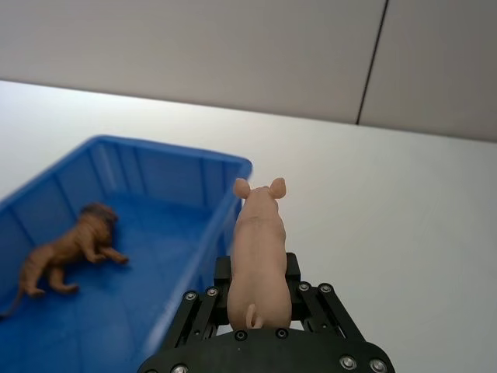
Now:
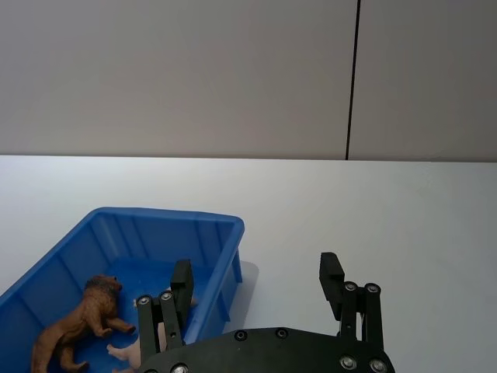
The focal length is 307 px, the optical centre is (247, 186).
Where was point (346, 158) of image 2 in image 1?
[357, 122]
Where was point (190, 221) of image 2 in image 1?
[195, 158]
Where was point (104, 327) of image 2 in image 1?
[97, 253]
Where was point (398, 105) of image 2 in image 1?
[421, 72]
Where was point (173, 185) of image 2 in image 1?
[176, 128]
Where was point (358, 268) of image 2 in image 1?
[359, 228]
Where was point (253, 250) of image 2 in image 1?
hidden
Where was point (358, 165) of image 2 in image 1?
[369, 131]
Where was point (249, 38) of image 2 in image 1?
out of view
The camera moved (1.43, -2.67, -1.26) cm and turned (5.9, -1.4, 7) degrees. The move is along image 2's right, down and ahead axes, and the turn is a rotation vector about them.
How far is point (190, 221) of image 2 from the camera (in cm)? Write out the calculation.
In image 1: (195, 158)
Lens distortion: small
With the camera's turn undone = (195, 158) rotated by (-5.9, 1.4, -7) degrees = (202, 196)
Disparity in y = 196 - 221 = -25 px
Pixels from centre = 196 - 186 = 10 px
Depth = (focal length * move down - pixels from centre * move ahead) / disparity = (307 * (-2.67) - 10 * (-1.26)) / (-25) = (-819.69 - (-12.6)) / (-25) = -807.09 / (-25) = 32.3 cm
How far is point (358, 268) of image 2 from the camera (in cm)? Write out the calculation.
In image 1: (359, 228)
Lens distortion: small
With the camera's turn undone = (359, 228) rotated by (-5.9, 1.4, -7) degrees = (376, 246)
Disparity in y = 246 - 268 = -22 px
Pixels from centre = 246 - 186 = 60 px
Depth = (focal length * move down - pixels from centre * move ahead) / disparity = (307 * (-2.67) - 60 * (-1.26)) / (-22) = (-819.69 - (-75.6)) / (-22) = -744.09 / (-22) = 33.8 cm
